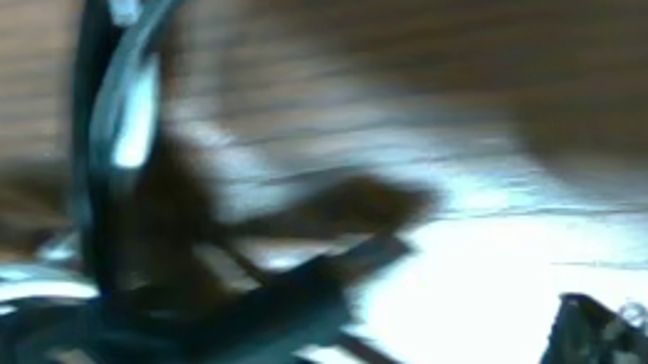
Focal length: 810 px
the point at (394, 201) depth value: 132 millimetres
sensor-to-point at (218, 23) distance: 129 millimetres
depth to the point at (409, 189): 130 millimetres
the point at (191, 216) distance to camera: 141 millimetres
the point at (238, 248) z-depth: 141 millimetres
